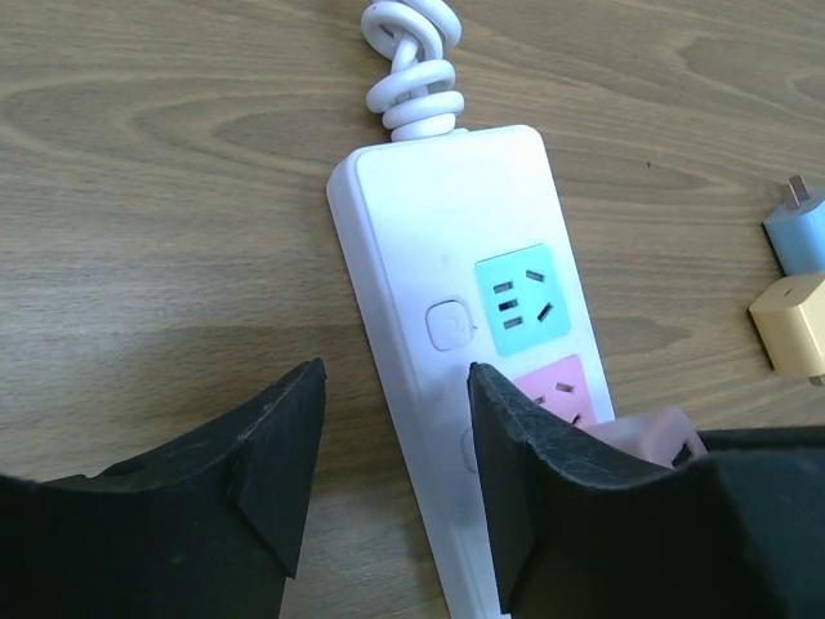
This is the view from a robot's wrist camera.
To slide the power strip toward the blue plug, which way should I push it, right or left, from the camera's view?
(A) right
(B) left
A
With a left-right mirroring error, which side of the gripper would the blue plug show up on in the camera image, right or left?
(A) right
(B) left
B
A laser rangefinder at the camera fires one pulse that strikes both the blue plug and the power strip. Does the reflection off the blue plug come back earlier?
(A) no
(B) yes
A
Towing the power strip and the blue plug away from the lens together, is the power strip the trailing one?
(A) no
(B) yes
B
